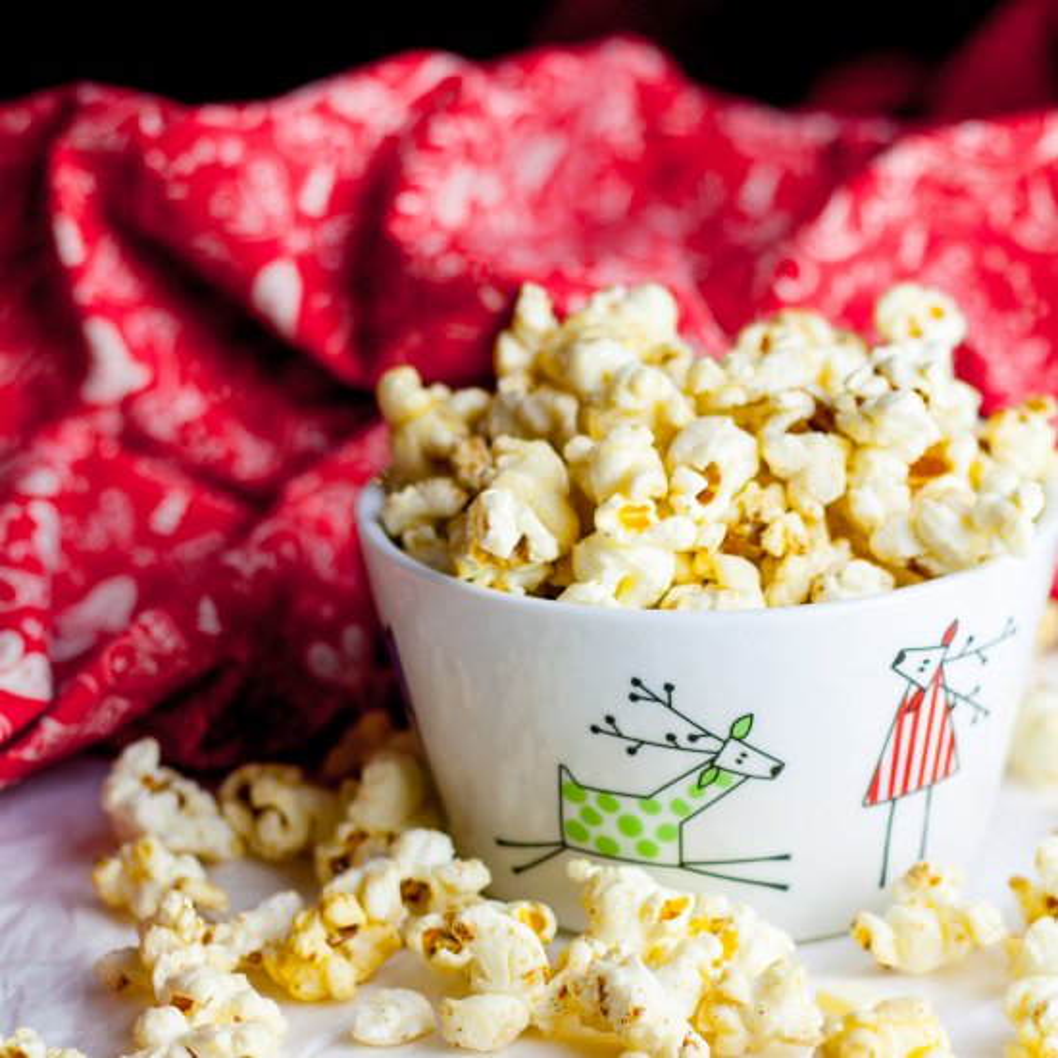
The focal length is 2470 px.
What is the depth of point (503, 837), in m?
0.423
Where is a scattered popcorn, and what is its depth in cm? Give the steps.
Position in the image: (928, 922)
Edges: (853, 937), (997, 910)
Apparent size = √((997 − 853)² + (937 − 910)²) = 147 px
Physical size ≈ 2.4 cm
Distance = focal length × physical size / apparent size = 2470 × 2.4 / 147 = 40.3 cm
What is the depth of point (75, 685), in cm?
46.7
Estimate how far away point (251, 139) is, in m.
0.499
